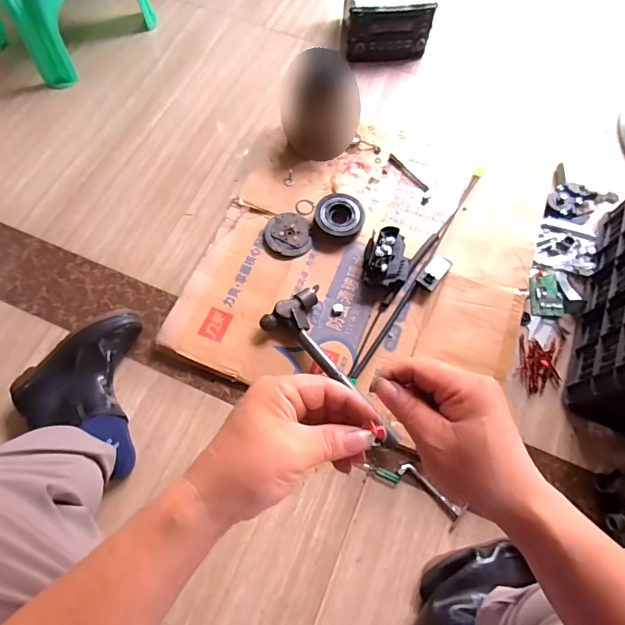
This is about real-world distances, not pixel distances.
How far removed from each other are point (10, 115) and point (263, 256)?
0.772 meters

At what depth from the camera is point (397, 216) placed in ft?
3.101

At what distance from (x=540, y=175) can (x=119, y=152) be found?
97.0 centimetres

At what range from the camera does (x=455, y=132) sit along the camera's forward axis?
104.4 cm

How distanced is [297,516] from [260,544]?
7.4 centimetres

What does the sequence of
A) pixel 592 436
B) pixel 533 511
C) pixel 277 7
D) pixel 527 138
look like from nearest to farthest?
pixel 533 511 → pixel 592 436 → pixel 527 138 → pixel 277 7

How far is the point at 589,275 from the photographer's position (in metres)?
0.908

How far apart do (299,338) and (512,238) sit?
49.9 centimetres

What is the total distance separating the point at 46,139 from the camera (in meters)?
1.020

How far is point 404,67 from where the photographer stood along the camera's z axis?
1150 millimetres

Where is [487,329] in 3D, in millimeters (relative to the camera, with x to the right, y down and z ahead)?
(333, 33, 821)

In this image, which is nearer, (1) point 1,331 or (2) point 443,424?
(2) point 443,424

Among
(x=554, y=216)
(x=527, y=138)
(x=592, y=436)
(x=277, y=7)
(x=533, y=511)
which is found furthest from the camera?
(x=277, y=7)

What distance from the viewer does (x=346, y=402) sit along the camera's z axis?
0.291 m

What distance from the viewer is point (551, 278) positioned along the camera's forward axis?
89.5 cm

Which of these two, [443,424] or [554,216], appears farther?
[554,216]

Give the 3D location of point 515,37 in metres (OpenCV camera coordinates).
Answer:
(0.536, -0.726, 1.170)

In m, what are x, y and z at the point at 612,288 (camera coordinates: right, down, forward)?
(0.562, -0.044, 0.817)

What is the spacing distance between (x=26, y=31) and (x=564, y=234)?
1.303 metres

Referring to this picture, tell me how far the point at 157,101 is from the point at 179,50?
219 millimetres

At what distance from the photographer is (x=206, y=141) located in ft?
3.341

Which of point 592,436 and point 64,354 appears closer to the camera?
point 64,354

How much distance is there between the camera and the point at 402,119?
1.053 meters
